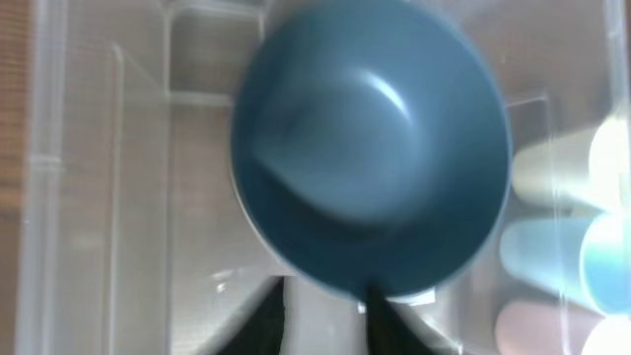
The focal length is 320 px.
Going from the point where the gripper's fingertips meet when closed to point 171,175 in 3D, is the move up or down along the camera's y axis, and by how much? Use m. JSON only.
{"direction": "up", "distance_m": 0.036}

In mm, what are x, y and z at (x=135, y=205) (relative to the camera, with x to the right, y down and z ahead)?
(-126, 19, 219)

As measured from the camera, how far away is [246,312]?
0.769 ft

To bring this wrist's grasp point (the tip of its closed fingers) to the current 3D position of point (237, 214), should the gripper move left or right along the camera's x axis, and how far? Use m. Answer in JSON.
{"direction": "left", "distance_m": 0.059}

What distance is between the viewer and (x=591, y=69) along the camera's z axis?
366 millimetres

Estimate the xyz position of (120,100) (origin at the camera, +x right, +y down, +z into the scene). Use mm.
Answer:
(-138, -55, 222)

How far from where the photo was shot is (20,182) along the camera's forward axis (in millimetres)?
202

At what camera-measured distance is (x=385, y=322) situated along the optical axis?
0.06 meters

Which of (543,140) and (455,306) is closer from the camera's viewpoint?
(455,306)

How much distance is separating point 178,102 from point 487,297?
12.48 inches

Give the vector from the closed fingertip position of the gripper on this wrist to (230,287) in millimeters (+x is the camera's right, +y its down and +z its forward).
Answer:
(-63, 46, 137)

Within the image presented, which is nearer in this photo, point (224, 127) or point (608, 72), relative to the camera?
point (224, 127)

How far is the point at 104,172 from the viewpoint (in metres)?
0.22

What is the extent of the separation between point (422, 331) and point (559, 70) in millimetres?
318

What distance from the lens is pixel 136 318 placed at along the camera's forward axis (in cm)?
21.4

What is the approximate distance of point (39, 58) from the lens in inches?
8.27

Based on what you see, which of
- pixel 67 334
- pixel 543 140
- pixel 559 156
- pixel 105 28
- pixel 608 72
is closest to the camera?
pixel 67 334

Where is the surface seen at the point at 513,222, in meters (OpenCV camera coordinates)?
(0.187, 0.042, 0.304)

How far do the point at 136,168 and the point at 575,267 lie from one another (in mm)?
332

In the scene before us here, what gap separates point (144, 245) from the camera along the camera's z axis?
0.719 feet

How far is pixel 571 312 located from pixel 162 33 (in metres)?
0.38

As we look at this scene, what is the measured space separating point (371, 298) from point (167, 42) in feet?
0.77

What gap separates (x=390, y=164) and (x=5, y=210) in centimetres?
24.9

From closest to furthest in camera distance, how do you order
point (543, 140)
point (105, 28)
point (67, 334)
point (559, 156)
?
point (67, 334) < point (105, 28) < point (559, 156) < point (543, 140)

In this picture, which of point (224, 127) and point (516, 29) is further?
point (516, 29)

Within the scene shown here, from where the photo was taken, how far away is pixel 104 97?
0.22m

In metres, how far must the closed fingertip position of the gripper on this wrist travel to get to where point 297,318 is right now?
0.17
